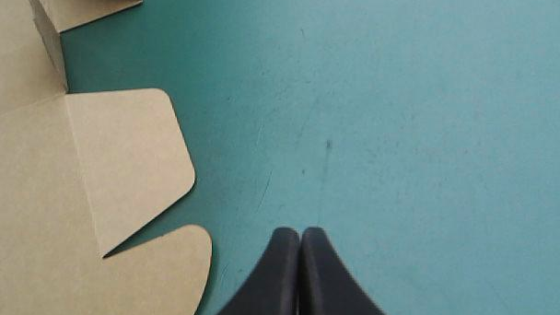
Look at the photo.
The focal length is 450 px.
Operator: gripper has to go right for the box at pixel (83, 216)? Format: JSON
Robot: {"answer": false}
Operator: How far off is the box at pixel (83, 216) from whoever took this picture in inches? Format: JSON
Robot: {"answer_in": 16.9}
